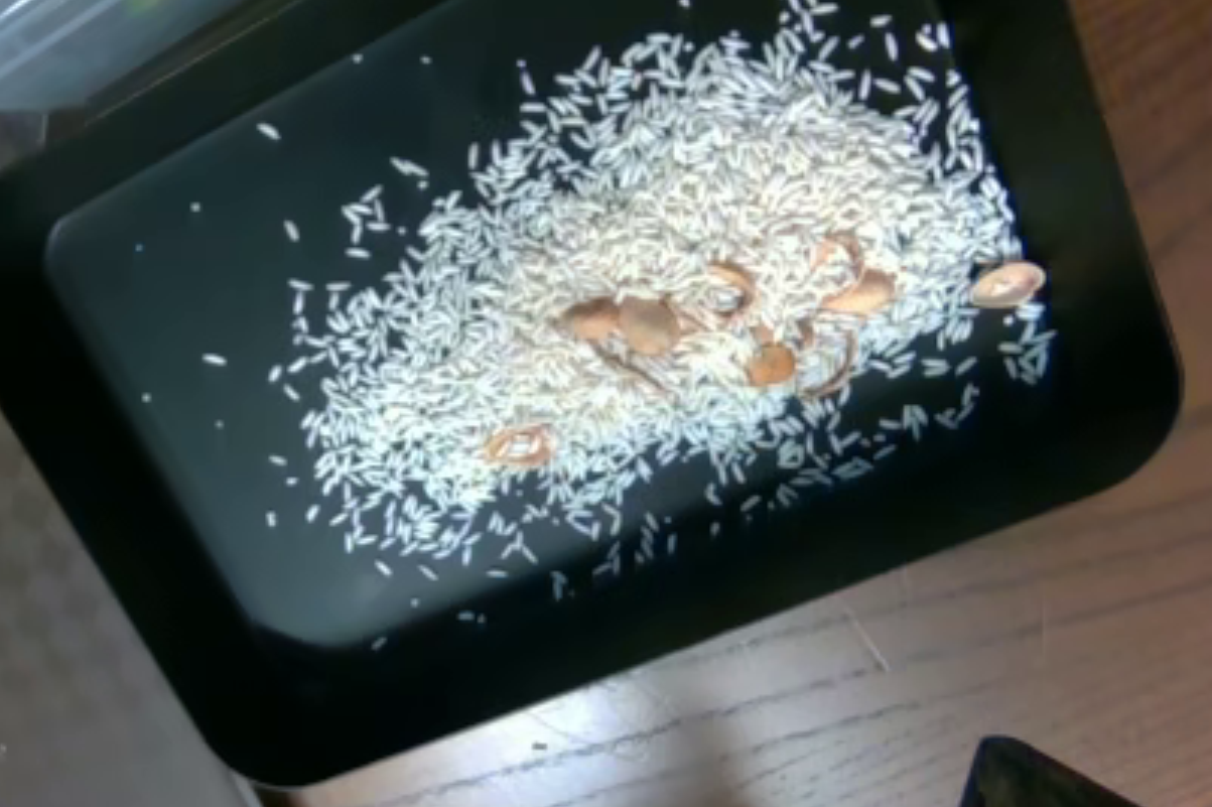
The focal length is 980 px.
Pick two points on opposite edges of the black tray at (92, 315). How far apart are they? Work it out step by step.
True span ≈ 27.0 cm
Edges: (47, 475), (1088, 83)
Apparent span = √((1088 - 47)² + (475 - 83)²) = 1112 px
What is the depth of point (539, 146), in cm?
26.1
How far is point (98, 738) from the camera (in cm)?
33.4
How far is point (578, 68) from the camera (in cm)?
25.4
